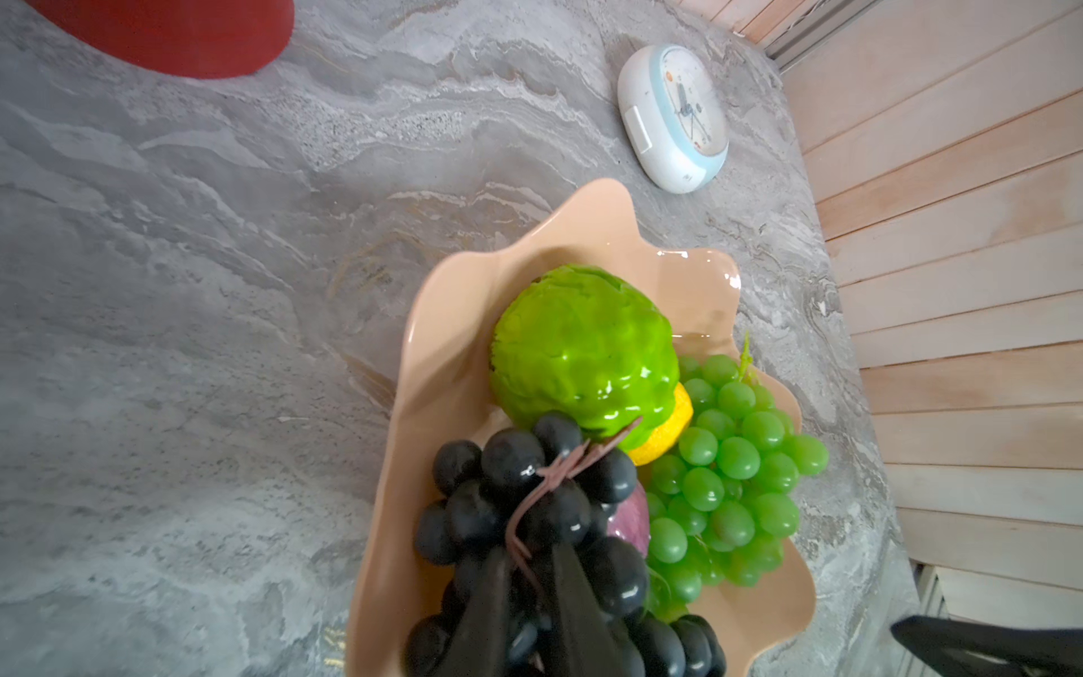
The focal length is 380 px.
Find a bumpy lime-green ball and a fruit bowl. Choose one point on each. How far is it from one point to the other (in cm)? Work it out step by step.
Bumpy lime-green ball: pixel (584, 356), depth ~ 12.9 cm
Fruit bowl: pixel (445, 407), depth ~ 14.1 cm
Gap across the image ~ 5.3 cm
Depth gap = 14.1 - 12.9 = 1.2 cm
Straight-line distance = sqrt(gap across the image**2 + depth gap**2) = sqrt(5.3**2 + 1.2**2) = 5.4 cm
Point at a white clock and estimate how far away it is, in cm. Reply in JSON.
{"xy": [667, 100], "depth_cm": 26.7}
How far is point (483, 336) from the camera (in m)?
0.156
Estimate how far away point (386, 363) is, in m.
0.170
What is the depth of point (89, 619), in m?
0.112
